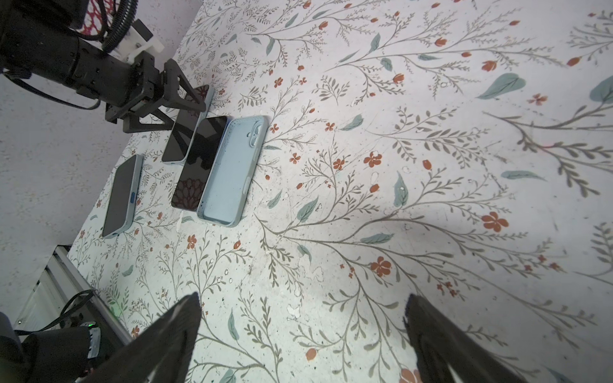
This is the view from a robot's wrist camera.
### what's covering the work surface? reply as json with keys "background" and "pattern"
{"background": "white", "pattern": "floral, with orange-red flowers and grey-green leaves"}

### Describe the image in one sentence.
A wrist or gripper camera view of a table with a floral cover, where a black robot gripper at upper left reaches over some phones and an empty light blue phone case.

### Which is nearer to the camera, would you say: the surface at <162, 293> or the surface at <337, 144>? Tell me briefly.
The surface at <337, 144> is nearer.

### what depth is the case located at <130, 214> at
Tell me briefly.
It's roughly 37.6 cm from the lens.

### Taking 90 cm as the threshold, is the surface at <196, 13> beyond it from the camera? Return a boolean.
false

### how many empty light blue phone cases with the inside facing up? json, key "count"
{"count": 1}

